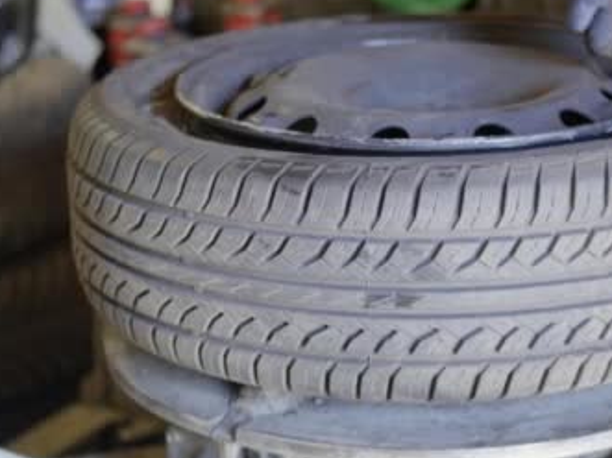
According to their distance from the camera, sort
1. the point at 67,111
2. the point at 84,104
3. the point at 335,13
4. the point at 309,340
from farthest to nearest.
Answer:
the point at 335,13
the point at 67,111
the point at 84,104
the point at 309,340

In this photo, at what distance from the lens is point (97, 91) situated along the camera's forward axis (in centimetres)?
143

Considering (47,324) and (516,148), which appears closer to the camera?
(516,148)

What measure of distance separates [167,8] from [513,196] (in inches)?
98.3

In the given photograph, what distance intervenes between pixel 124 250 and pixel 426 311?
28 cm

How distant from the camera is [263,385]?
1202 millimetres

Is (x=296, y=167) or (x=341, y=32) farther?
(x=341, y=32)

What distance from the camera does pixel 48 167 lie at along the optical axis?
236cm

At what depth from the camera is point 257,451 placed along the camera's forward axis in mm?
1341

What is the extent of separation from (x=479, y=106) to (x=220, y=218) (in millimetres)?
347

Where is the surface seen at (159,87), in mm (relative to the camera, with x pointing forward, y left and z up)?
(1492, 151, 147)

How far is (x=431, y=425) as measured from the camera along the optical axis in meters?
1.19

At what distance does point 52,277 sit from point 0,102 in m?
0.30

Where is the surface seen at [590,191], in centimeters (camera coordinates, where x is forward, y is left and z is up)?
(112, -22, 3)

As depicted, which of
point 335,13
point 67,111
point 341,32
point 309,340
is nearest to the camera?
point 309,340

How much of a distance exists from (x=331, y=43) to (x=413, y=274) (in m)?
0.61

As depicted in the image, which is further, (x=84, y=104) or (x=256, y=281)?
(x=84, y=104)

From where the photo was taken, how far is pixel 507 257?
1104mm

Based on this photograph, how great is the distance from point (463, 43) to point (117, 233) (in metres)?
0.52

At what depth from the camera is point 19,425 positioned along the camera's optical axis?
246cm

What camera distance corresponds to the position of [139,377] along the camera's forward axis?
1340 millimetres

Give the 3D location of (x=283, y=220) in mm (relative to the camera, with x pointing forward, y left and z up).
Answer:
(1134, 17, 7)

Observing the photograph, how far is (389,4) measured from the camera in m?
2.98
